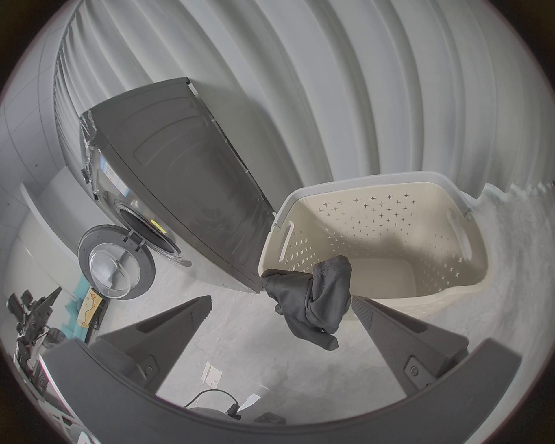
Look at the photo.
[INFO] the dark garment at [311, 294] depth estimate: 7.9 in.
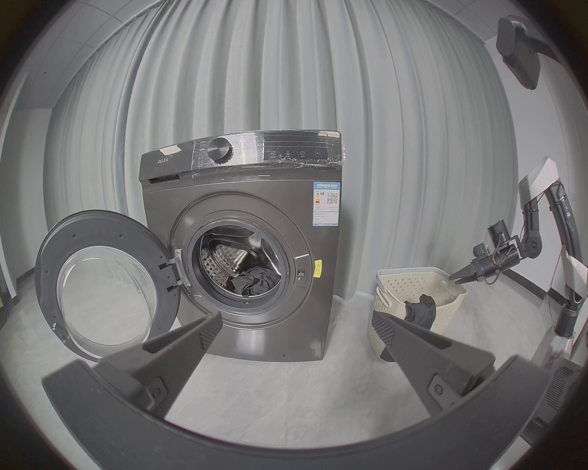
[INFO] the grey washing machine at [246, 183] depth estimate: 14.4 in.
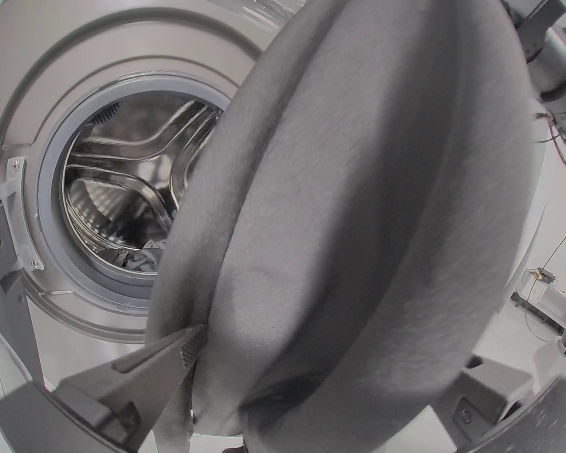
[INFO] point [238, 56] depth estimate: 7.1 in.
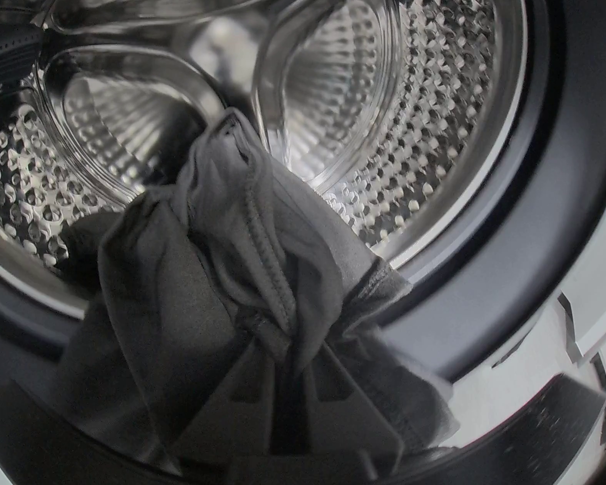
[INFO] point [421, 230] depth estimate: 5.0 in.
